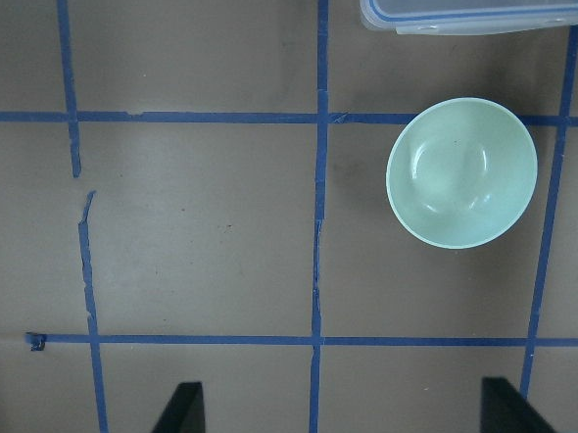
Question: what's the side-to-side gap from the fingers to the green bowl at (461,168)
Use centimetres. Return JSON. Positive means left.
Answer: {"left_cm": -14.5}

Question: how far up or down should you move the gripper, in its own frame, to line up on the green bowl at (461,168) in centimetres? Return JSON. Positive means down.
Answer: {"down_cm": -8.7}

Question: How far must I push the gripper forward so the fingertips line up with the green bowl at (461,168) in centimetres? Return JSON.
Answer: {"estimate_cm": 30.7}

